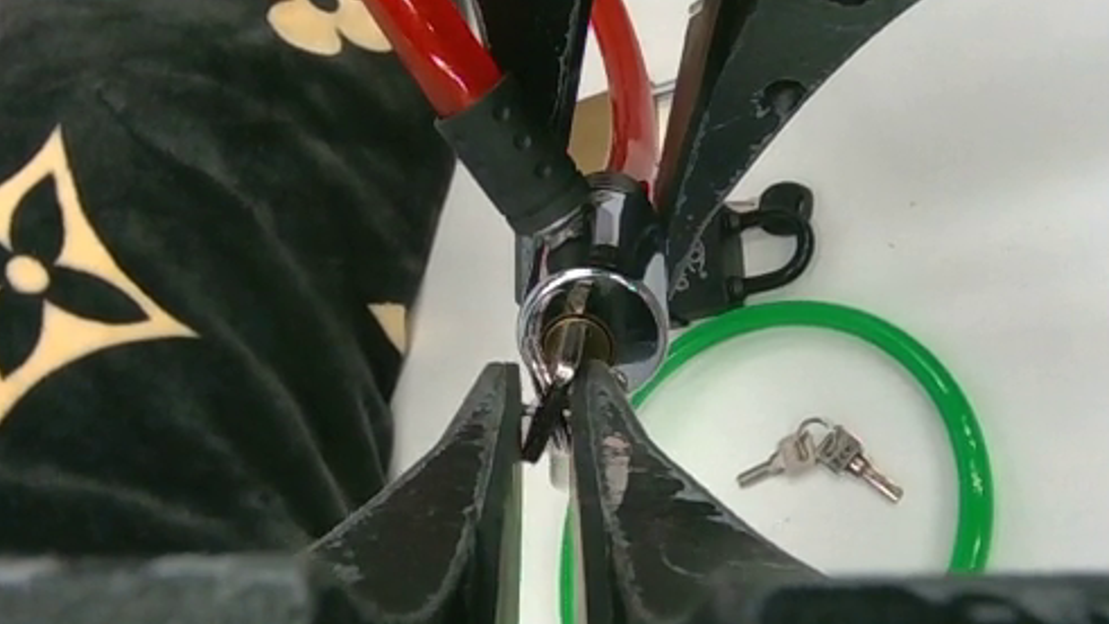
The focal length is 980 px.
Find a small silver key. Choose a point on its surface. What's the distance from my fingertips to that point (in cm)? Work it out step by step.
Where the fingertips would meet: at (549, 381), depth: about 14.9 cm
Small silver key: at (789, 460), depth: about 43.7 cm
Forward = object depth - fingertip depth = 43.7 - 14.9 = 28.8 cm
Right of the fingertips: about 10.4 cm
Down from the fingertips: about 7.2 cm
Distance = sqrt(forward^2 + right^2 + down^2) = sqrt(28.8^2 + 10.4^2 + 7.2^2) = 31.5 cm
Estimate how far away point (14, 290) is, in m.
0.504
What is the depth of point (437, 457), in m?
0.105
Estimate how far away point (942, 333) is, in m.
0.411
